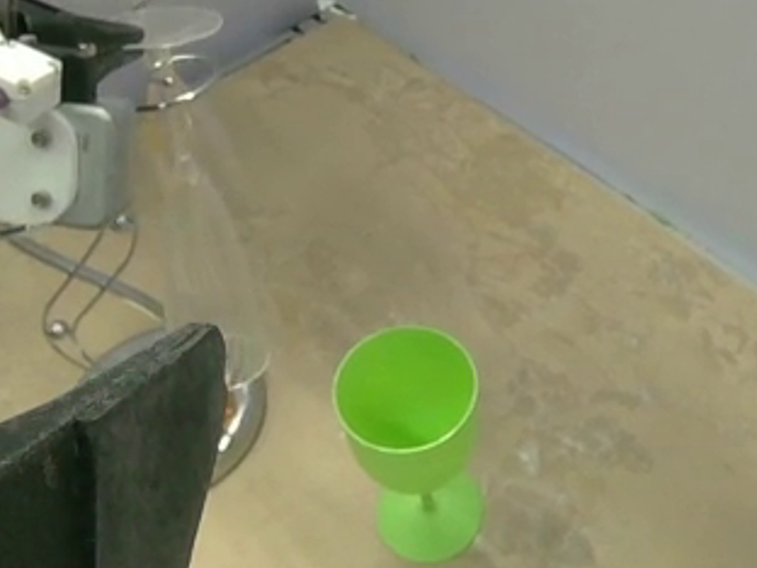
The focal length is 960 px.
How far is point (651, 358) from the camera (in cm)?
75.4
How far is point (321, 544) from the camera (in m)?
0.656
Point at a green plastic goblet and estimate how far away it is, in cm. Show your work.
Pixel: (406, 384)
Edge pixels: (350, 447), (471, 443)
Apparent span = √((471 − 350)² + (447 − 443)²) = 121 px
Actual span ≈ 6.8 cm
Depth = focal length × actual span / apparent span = 960 × 6.8 / 121 = 54.0 cm
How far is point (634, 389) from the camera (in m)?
0.735
